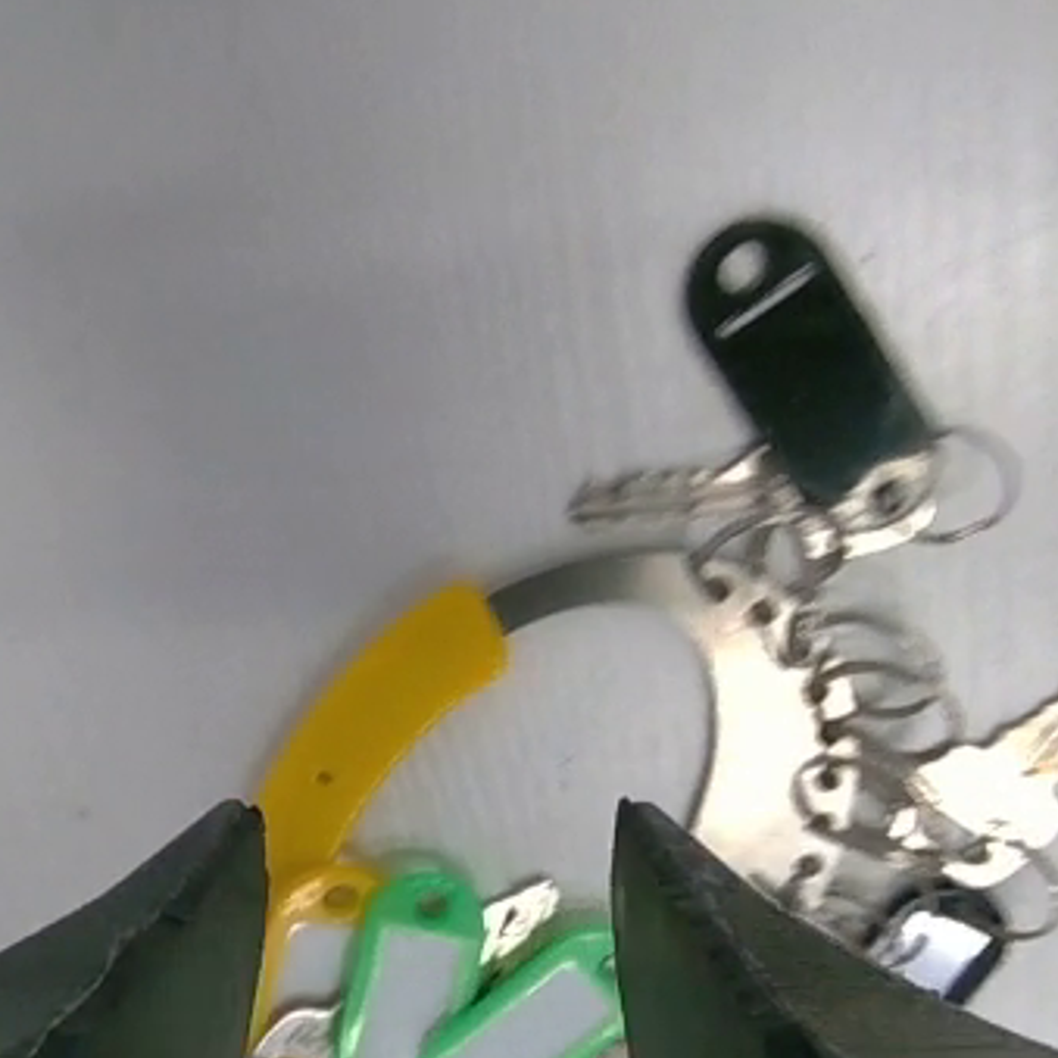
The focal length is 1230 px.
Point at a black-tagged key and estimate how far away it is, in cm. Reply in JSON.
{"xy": [775, 319], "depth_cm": 17.5}
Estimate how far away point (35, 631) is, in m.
0.21
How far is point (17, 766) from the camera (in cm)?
21.6
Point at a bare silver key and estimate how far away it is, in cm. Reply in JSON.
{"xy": [990, 788], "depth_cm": 19.9}
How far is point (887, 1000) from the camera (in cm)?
8.6
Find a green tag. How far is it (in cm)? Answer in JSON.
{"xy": [535, 1034], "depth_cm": 22.1}
